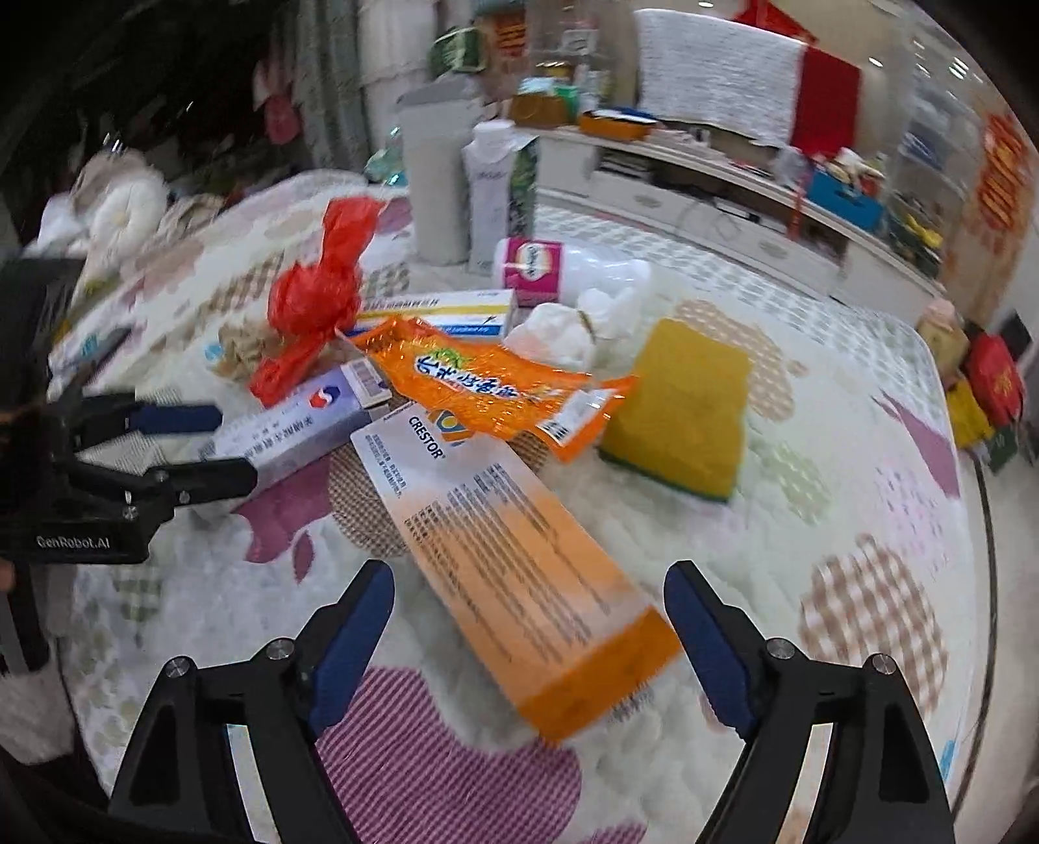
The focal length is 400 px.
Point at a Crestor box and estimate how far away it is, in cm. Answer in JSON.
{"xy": [520, 559], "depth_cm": 13.4}
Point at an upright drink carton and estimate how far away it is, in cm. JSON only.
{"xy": [491, 195], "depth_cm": 24.6}
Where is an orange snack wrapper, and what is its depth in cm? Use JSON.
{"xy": [481, 384], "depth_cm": 17.0}
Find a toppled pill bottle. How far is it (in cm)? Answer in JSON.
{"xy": [552, 270], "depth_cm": 24.2}
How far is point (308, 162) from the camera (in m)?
1.69
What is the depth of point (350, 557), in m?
0.16
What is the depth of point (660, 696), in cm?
12.6
